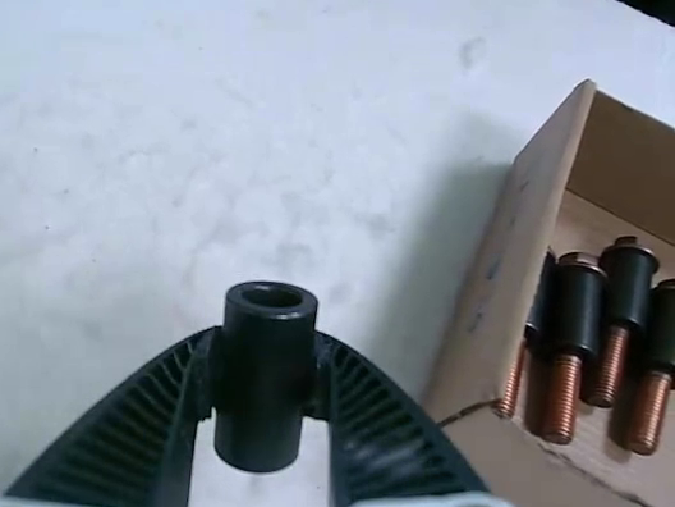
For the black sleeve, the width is 2.0 centimetres.
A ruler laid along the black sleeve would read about 4.2 centimetres.
